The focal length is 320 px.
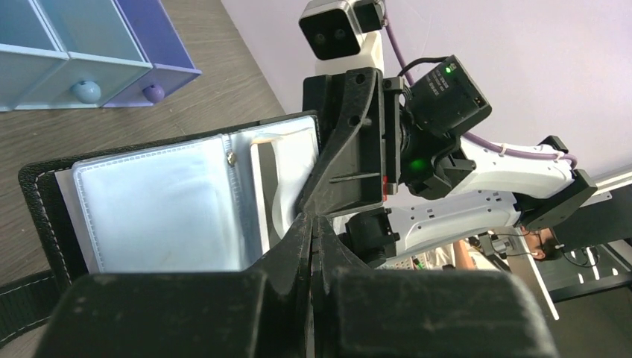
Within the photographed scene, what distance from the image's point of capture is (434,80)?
11.18 inches

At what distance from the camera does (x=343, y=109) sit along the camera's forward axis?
0.23 metres

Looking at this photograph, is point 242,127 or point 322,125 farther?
point 322,125

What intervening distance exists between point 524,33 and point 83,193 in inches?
31.08

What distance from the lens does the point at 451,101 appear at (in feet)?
0.92

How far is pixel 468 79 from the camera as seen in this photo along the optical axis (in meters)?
0.27

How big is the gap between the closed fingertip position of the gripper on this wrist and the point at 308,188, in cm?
4.6

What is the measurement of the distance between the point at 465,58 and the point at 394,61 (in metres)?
0.15

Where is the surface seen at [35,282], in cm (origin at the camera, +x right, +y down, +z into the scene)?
(-10.1, 3.7, 11.4)

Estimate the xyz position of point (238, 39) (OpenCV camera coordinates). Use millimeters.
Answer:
(-167, -300, 687)

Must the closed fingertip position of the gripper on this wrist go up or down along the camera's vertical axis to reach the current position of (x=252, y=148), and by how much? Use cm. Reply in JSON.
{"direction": "up", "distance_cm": 3.4}

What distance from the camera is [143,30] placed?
34.9cm

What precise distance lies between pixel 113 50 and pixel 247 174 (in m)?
0.22

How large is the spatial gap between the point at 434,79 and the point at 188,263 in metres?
0.25

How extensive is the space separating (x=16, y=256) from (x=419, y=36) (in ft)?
2.33

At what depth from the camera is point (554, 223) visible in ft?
1.60

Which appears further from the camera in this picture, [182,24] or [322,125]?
[182,24]

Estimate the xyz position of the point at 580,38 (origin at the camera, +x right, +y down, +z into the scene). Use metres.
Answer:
(0.524, -0.281, 0.632)

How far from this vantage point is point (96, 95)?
0.850 ft

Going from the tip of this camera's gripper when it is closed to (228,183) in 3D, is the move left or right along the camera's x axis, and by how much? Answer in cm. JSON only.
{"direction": "left", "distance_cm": 4.0}

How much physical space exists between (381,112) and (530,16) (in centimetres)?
61.1

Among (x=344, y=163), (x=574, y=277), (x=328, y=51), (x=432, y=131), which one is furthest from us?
(x=574, y=277)

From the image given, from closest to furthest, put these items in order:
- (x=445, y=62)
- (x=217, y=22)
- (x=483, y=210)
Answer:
1. (x=445, y=62)
2. (x=483, y=210)
3. (x=217, y=22)

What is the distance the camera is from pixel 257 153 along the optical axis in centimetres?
16.2

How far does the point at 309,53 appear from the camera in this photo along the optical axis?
2.354 ft

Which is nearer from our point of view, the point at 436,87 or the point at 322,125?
the point at 322,125

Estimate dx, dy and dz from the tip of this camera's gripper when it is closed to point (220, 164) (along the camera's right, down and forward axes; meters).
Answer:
(-0.042, -0.026, 0.003)
